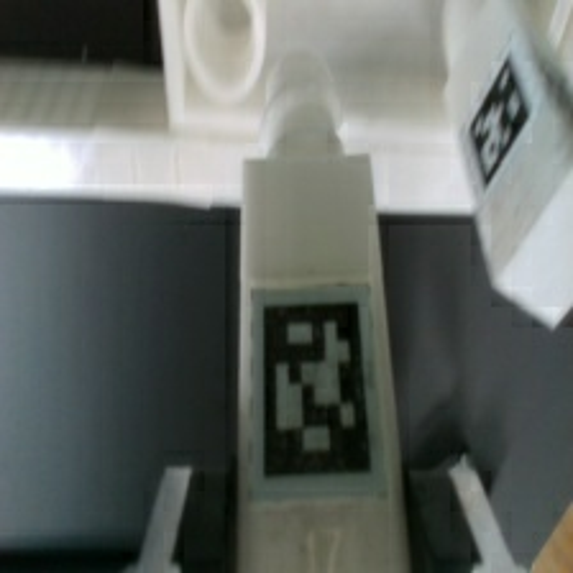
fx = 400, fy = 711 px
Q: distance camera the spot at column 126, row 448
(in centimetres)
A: 34.4 centimetres
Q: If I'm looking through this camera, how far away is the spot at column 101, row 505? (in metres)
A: 0.383 metres
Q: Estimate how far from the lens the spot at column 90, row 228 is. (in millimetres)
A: 246 millimetres
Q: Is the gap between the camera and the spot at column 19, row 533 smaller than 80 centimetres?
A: yes
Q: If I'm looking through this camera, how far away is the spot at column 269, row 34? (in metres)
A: 0.194 metres
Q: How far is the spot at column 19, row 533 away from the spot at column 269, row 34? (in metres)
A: 0.394 metres
